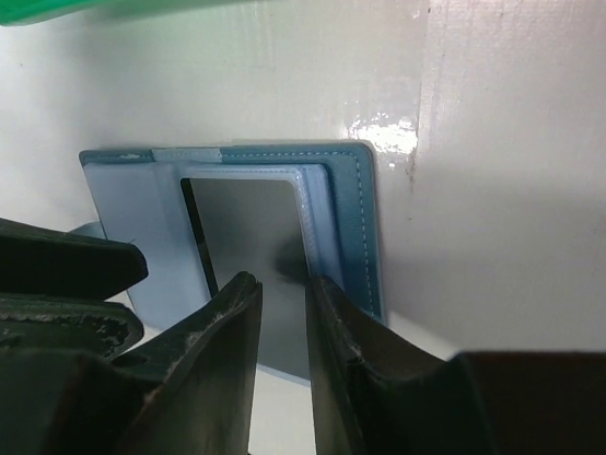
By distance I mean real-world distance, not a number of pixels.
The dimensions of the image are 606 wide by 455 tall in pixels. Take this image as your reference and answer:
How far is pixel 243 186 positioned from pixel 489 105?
83 mm

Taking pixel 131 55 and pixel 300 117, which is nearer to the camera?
pixel 300 117

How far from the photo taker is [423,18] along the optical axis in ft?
0.35

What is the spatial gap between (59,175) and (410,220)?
209mm

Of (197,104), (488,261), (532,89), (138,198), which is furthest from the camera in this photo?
(138,198)

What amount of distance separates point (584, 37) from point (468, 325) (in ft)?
0.27

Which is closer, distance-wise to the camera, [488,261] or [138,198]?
[488,261]

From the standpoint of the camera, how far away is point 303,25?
125mm

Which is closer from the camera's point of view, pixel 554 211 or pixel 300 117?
pixel 554 211

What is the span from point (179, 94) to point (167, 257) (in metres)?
0.07

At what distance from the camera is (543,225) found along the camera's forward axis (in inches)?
4.36

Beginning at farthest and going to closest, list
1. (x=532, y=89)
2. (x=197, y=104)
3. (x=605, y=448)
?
(x=197, y=104), (x=532, y=89), (x=605, y=448)

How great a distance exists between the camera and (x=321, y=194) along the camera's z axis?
0.14 meters

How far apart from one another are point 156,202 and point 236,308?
10.0cm

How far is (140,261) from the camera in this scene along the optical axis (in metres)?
0.18

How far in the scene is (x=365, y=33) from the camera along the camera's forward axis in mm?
116

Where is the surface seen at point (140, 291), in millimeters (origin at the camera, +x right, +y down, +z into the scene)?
(-87, 34, 227)

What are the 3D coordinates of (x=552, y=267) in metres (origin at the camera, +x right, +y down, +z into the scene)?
(0.065, 0.010, 0.113)

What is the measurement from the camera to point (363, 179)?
0.431 ft

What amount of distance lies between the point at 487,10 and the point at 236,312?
91 millimetres

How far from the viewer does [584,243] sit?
0.11m

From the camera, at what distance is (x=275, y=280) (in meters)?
0.16

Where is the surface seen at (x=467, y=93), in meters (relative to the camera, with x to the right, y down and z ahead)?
(0.041, -0.034, 0.108)
